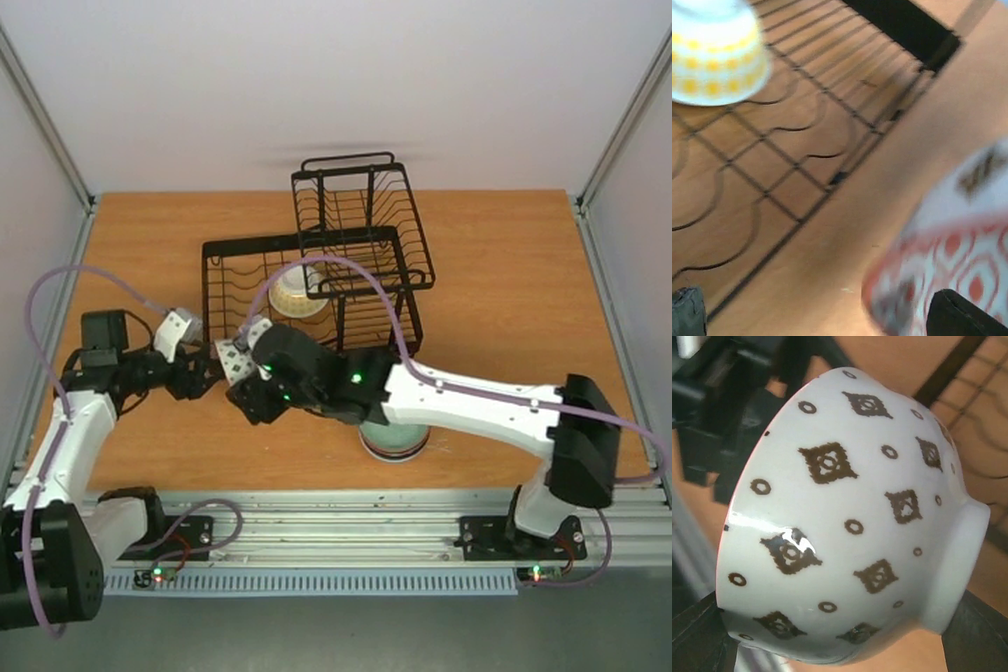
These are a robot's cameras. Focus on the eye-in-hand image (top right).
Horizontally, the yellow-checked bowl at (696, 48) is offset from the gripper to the left.
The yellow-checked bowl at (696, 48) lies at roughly 24.0cm from the camera.
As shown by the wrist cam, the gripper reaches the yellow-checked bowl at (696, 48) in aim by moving up.
